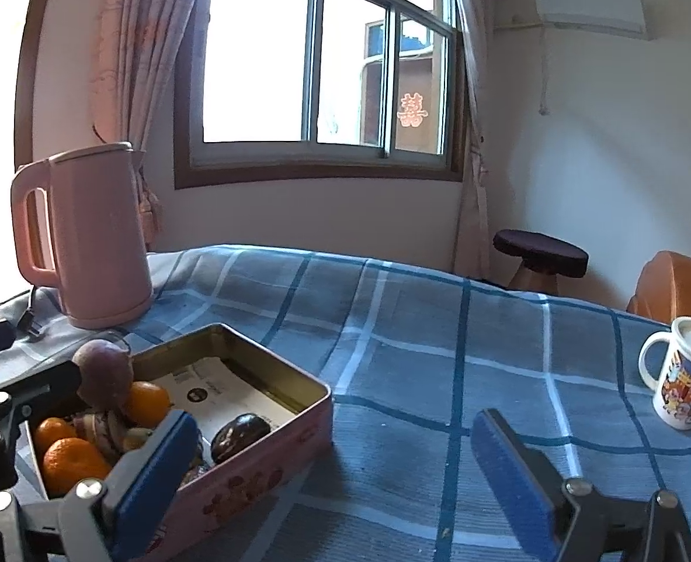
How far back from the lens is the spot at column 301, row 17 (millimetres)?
1291

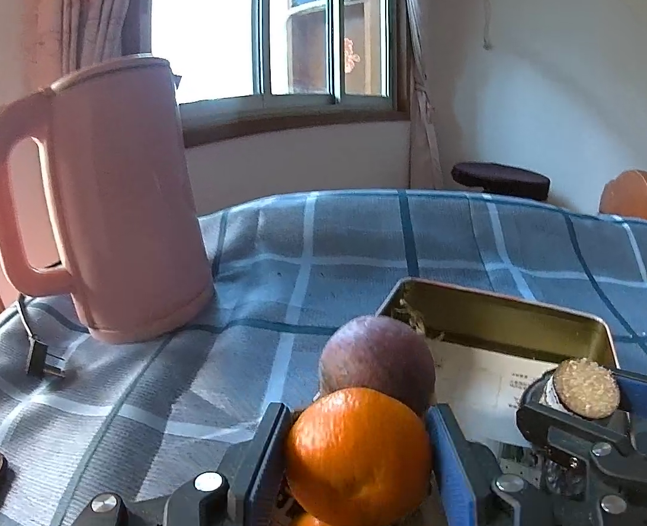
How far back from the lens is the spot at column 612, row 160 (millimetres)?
1790

